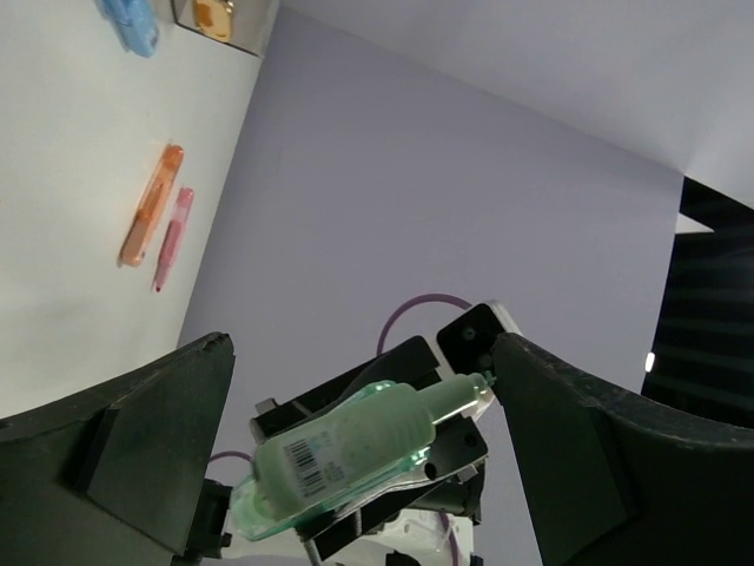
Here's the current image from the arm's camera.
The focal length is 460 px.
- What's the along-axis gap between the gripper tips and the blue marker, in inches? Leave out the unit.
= 7.4
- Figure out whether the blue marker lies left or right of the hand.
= left
